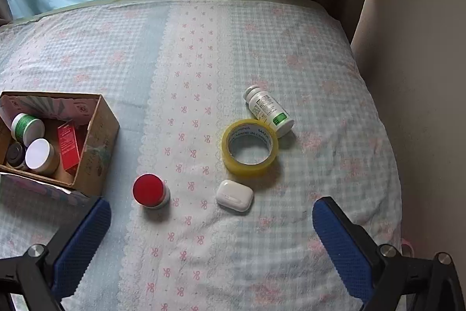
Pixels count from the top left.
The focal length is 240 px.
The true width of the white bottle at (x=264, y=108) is five centimetres.
